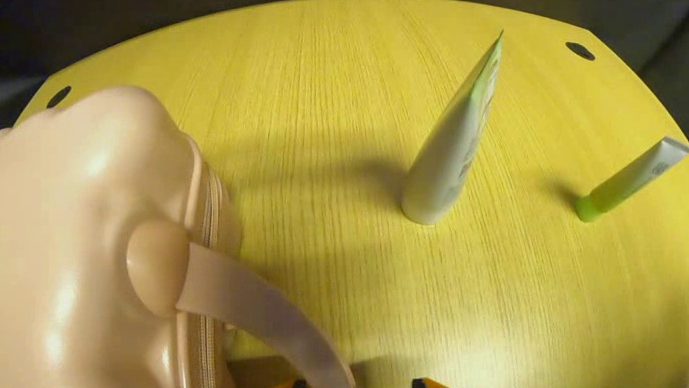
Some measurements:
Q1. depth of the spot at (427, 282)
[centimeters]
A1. 19.7 cm

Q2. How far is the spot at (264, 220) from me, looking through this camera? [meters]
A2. 0.224 m

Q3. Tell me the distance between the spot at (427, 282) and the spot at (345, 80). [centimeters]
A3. 22.6 cm

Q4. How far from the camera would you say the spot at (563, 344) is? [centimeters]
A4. 16.6 cm

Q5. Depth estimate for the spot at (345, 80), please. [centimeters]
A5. 30.0 cm

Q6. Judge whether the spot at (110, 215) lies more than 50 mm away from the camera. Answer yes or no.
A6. Yes

